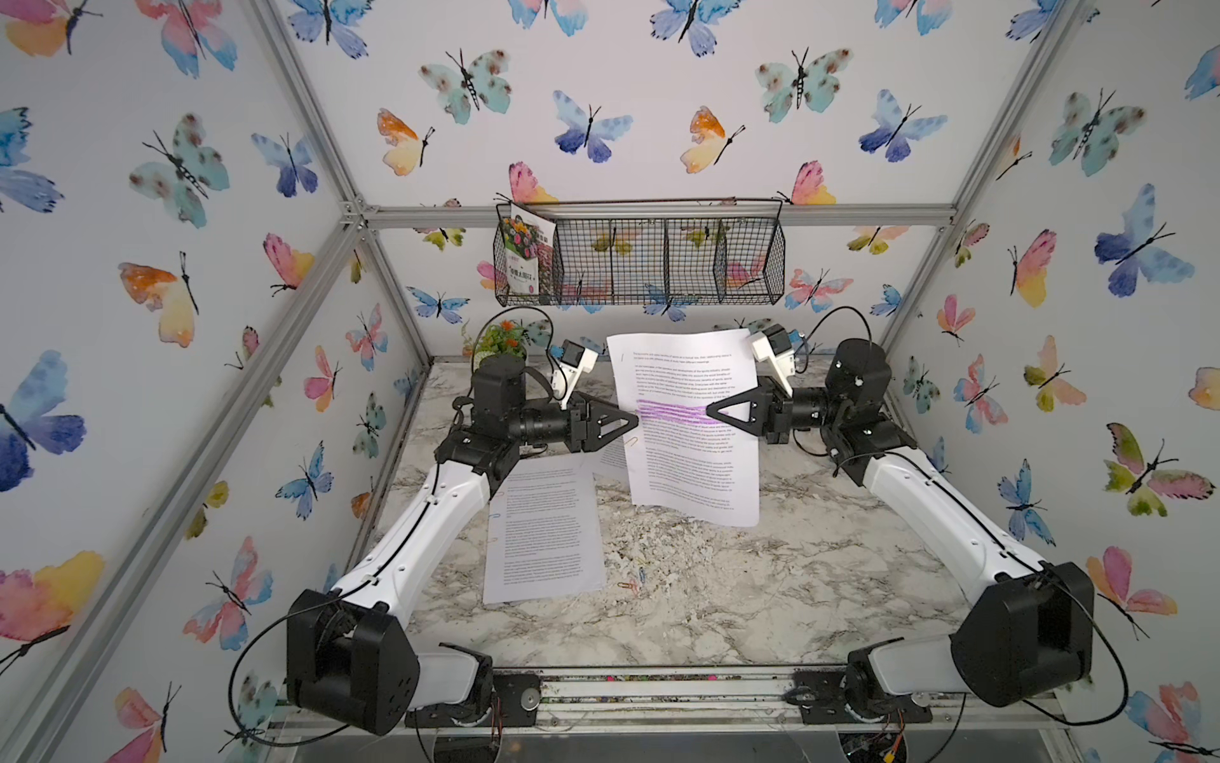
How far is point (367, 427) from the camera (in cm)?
103.6
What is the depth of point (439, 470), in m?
0.53
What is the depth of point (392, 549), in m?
0.46
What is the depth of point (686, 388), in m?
0.66
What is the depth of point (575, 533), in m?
0.93
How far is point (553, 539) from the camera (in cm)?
92.6
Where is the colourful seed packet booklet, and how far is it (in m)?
(523, 246), 0.916 m
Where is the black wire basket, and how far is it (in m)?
(595, 253), 1.001 m
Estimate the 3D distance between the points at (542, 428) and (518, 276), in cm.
43.1
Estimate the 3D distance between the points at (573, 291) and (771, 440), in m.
0.66
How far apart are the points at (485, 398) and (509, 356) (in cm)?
6.9
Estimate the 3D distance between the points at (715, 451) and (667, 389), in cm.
11.5
